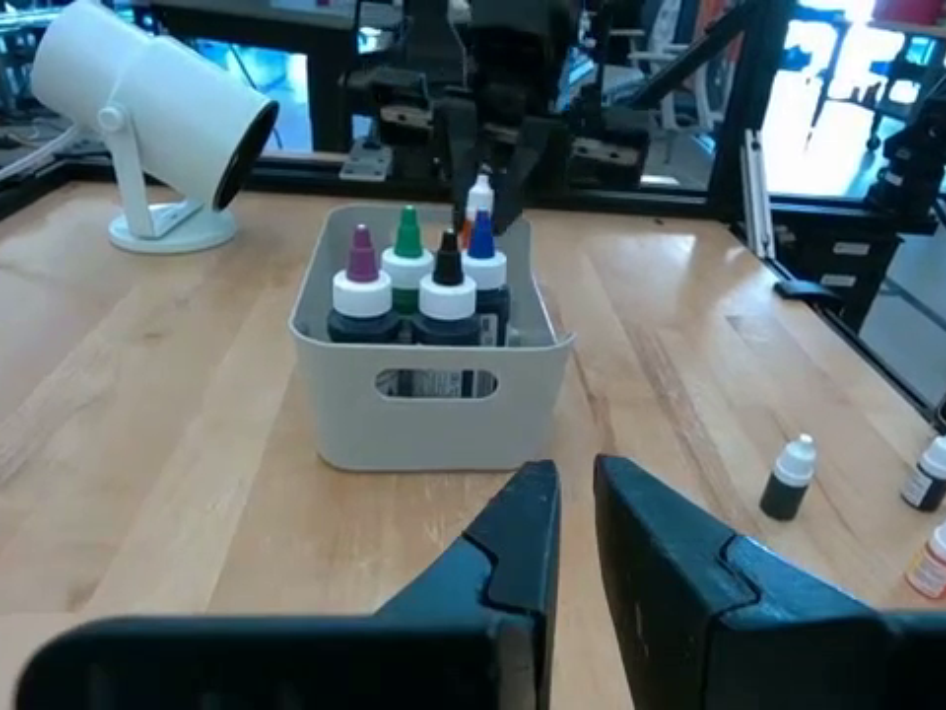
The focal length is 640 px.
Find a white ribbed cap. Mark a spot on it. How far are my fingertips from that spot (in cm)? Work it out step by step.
Where the fingertips would meet: at (570, 473), depth: about 11.0 cm
White ribbed cap: at (448, 302), depth: about 30.0 cm
Ahead = object depth - fingertip depth = 30.0 - 11.0 = 19.0 cm
Right of the fingertips: about -4.0 cm
Down from the fingertips: about -4.7 cm
Total distance = sqrt(ahead^2 + right^2 + down^2) = sqrt(19.0^2 + (-4.0)^2 + (-4.7)^2) = 20.0 cm
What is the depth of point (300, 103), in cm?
112.7
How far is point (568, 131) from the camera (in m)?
0.391
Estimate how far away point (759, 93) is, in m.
0.689
